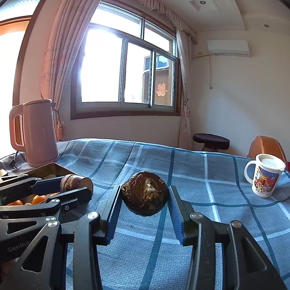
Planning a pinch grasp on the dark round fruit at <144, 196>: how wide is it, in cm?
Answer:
Width-wise, the dark round fruit at <144, 196> comes in at 3.7 cm.
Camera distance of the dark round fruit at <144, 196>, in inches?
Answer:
Measured from the camera, the dark round fruit at <144, 196> is 4.0 in away.
